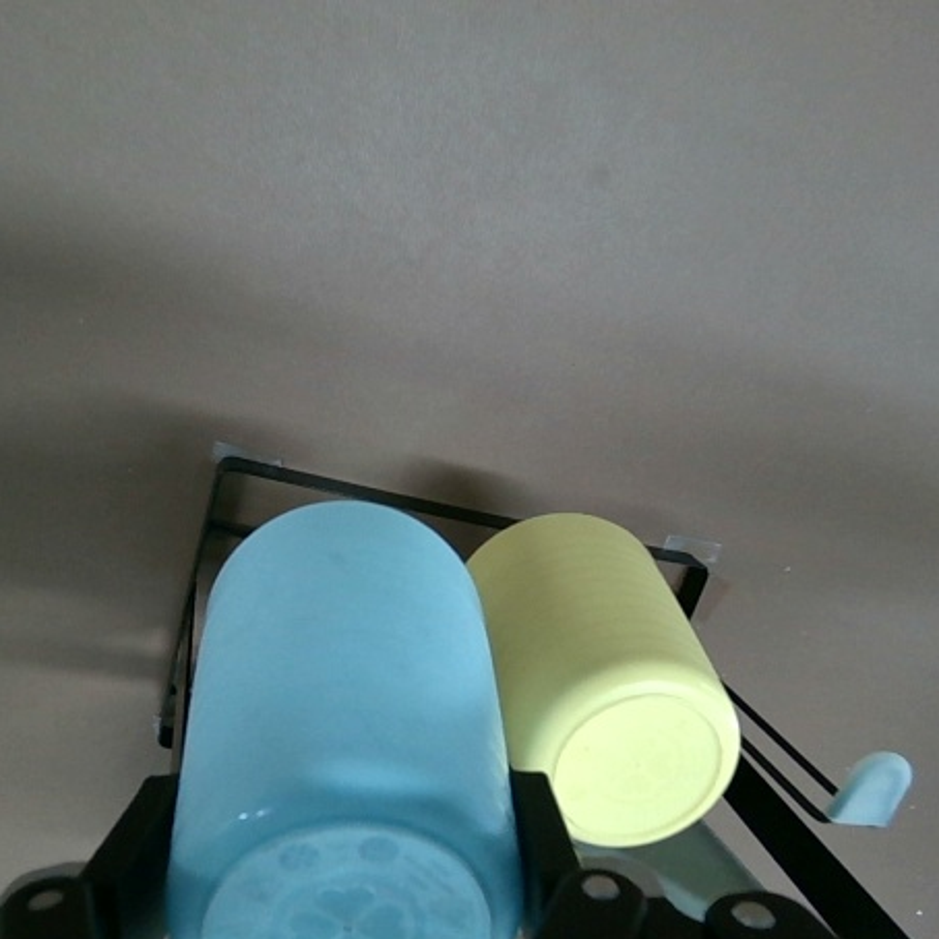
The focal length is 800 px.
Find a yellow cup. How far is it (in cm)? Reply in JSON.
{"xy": [611, 691], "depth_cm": 21.4}
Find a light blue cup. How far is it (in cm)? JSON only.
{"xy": [344, 842], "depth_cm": 11.5}
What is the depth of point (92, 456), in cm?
30.7
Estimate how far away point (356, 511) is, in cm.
18.0
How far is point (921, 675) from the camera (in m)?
0.45
